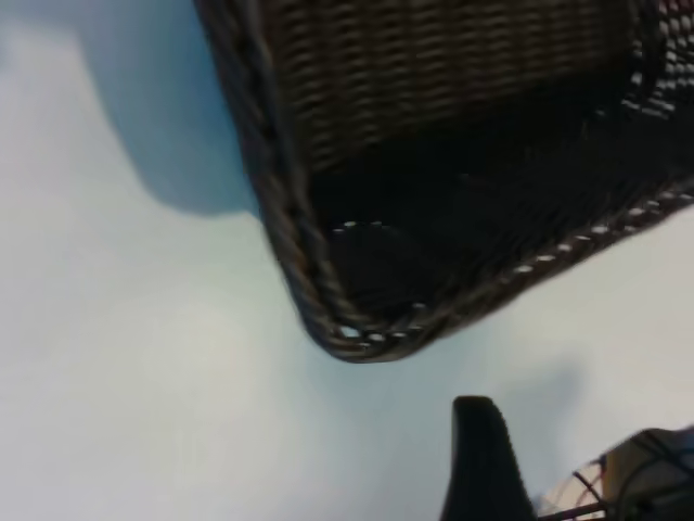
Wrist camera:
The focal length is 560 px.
Measured from the camera, the point at (120, 339) is 0.259 m away.
Measured from the camera, the point at (601, 377) is 0.417 m away.
Of the point at (25, 473) and the point at (485, 378), the more remote from the camera is the point at (485, 378).
Looking through the camera, the point at (566, 433) is about 0.415 m away.
